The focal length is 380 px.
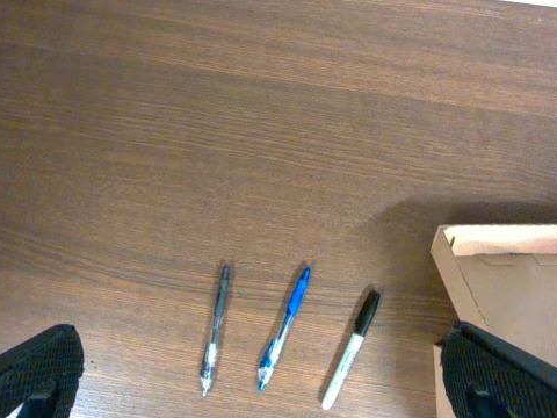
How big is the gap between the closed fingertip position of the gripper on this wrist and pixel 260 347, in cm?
34.7

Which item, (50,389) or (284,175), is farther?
(284,175)

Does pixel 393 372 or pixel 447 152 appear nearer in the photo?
pixel 393 372

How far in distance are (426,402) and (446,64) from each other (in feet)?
1.310

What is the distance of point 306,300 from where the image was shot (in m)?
0.428

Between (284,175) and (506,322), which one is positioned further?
(284,175)

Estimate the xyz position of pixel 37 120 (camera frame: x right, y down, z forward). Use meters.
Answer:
(-0.298, -0.110, 0.453)

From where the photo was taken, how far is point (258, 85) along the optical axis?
465 mm

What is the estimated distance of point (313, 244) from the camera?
1.436 feet

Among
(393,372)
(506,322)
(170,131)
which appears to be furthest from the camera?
(170,131)

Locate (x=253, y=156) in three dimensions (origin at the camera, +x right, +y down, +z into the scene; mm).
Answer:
(-30, -63, 452)

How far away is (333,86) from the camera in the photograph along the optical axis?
18.35 inches

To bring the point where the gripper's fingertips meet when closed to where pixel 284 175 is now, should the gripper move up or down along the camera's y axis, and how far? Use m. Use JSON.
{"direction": "up", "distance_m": 0.073}

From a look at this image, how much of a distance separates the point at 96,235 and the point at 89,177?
7.1cm

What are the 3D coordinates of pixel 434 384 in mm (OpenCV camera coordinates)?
(172, 194, 418)

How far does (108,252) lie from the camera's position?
432 mm

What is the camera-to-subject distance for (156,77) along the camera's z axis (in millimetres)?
464

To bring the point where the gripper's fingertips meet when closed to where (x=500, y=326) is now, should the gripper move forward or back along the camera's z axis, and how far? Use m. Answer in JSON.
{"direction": "forward", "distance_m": 0.242}

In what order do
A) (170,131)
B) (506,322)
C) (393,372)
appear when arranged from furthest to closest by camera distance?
(170,131), (393,372), (506,322)

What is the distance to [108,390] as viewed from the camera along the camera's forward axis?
409 millimetres

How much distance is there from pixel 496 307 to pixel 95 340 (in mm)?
418

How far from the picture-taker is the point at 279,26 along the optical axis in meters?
0.477

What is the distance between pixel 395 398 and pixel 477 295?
149 millimetres

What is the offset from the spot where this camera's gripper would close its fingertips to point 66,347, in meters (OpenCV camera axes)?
(-0.046, -0.001, -0.008)

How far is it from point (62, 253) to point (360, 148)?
373 millimetres

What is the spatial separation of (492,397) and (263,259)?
361mm

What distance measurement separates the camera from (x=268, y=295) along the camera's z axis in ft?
1.405
